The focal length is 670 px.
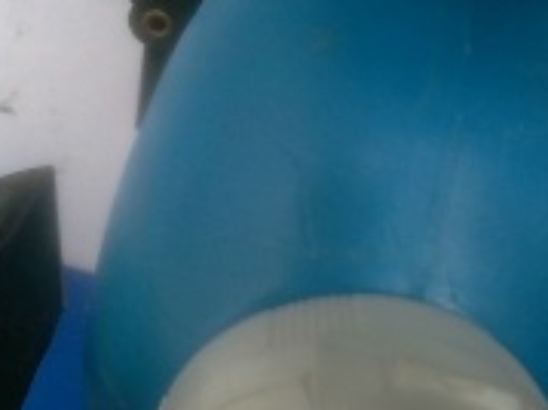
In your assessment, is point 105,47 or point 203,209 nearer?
point 203,209

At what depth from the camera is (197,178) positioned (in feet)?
0.241

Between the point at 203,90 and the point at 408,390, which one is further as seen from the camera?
the point at 203,90

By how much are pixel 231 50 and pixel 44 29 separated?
0.913ft

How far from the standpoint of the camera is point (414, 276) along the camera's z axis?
2.69 inches

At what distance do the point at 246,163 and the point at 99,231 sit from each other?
305 mm

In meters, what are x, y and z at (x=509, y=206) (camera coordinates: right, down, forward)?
(0.024, 0.000, 0.072)

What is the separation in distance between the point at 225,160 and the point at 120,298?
0.069 ft

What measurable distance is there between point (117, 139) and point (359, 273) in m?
0.294

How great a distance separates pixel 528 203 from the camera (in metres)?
0.072

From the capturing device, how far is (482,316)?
70mm

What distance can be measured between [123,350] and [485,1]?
5.7 cm

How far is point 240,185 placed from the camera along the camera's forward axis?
0.233 ft

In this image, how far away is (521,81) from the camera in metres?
0.075

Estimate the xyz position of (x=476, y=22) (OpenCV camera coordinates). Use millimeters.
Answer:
(22, -20, 75)

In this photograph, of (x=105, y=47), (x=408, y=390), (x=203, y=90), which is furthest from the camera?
(x=105, y=47)

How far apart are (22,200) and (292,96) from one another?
0.042m

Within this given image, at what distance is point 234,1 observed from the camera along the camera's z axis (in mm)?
79

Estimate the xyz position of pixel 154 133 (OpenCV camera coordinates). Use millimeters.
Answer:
(-15, -9, 81)

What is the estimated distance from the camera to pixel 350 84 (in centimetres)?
7.1

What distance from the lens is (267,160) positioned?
7.1 cm

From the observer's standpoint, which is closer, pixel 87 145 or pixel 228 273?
pixel 228 273

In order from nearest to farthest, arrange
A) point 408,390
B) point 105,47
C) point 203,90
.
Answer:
1. point 408,390
2. point 203,90
3. point 105,47
